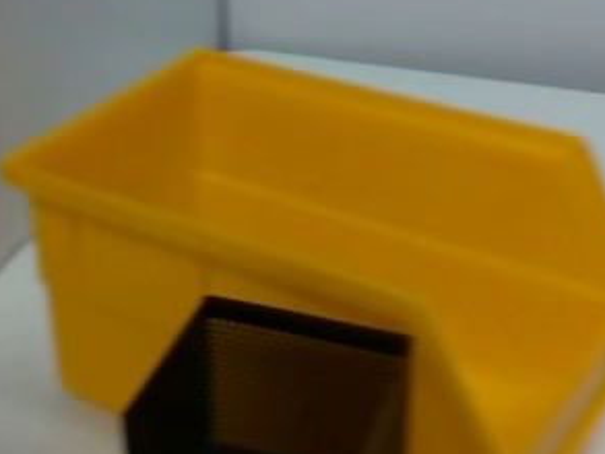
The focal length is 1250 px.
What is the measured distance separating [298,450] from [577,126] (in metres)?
0.408

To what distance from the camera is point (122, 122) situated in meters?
0.528

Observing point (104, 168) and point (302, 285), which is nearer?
point (302, 285)

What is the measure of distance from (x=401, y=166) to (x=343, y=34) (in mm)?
360

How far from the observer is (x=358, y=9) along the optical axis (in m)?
0.870

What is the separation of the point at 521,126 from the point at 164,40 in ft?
1.103

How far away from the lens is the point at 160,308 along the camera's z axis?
1.566ft

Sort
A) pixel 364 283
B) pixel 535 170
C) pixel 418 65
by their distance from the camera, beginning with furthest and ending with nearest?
pixel 418 65
pixel 535 170
pixel 364 283

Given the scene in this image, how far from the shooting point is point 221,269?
44.5cm

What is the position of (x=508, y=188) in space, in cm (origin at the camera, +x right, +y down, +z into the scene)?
(8.1, -1.5, 51.8)

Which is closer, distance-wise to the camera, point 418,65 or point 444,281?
point 444,281

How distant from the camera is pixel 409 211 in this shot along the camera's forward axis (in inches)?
21.45

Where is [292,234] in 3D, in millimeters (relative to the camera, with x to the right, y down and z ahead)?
(-5, 3, 578)

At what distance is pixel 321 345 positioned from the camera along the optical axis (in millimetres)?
414

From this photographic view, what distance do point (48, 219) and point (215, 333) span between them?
100mm

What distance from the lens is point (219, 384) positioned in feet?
1.427

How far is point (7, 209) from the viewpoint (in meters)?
0.628

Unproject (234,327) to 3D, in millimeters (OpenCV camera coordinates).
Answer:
(-23, 34, 422)

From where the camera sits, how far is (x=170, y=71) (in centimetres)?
55.4

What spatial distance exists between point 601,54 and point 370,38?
0.149 meters

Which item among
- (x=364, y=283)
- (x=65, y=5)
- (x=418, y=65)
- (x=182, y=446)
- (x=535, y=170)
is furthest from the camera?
(x=418, y=65)

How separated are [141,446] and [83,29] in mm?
367
